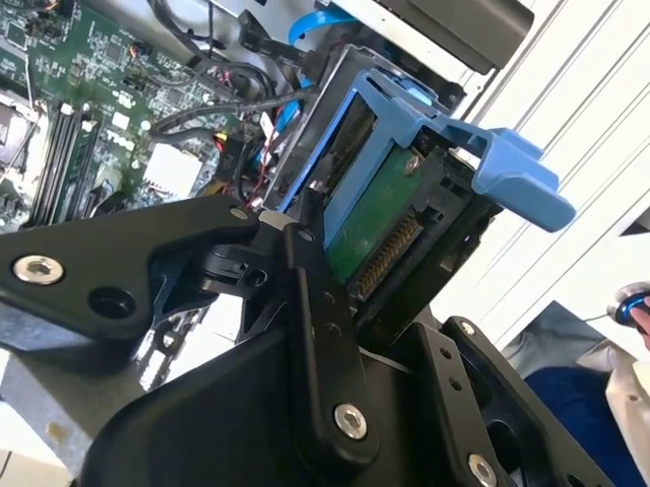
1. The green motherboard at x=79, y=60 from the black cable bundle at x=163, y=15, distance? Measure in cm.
8.5 cm
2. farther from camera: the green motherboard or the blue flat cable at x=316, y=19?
The green motherboard
